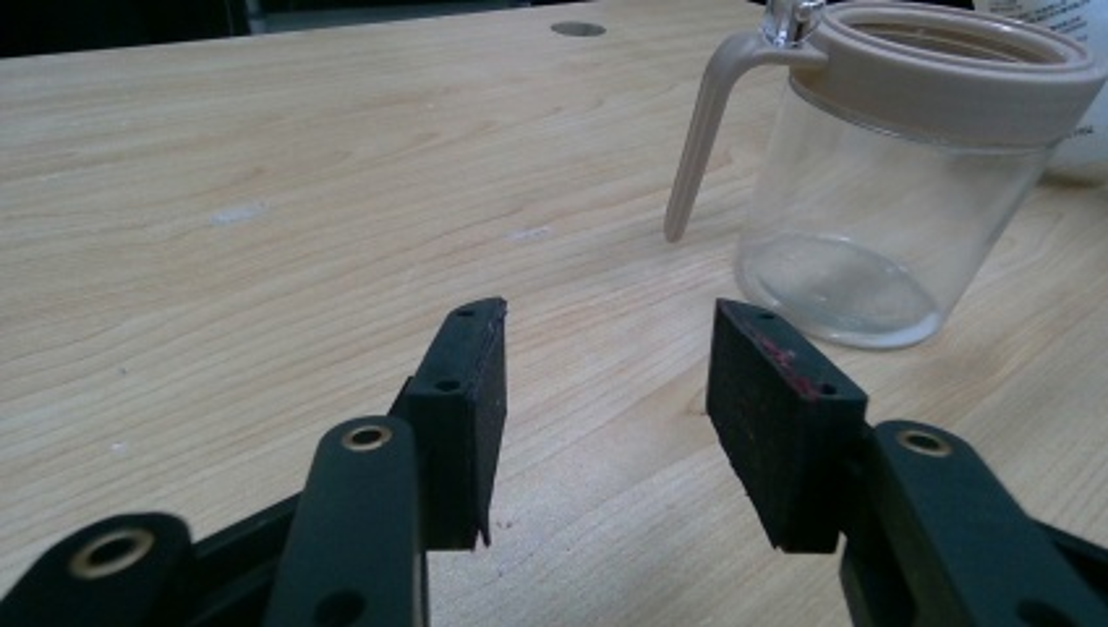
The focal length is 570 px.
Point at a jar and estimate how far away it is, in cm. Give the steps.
Pixel: (892, 178)
Opposite edges: (722, 42), (1002, 230)
Apparent size = √((1002 - 722)² + (230 - 42)²) = 337 px
True size ≈ 10.2 cm
Depth = focal length × true size / apparent size = 570 × 10.2 / 337 = 17.3 cm
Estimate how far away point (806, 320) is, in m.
0.20
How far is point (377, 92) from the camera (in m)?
0.36
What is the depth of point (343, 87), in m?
0.36
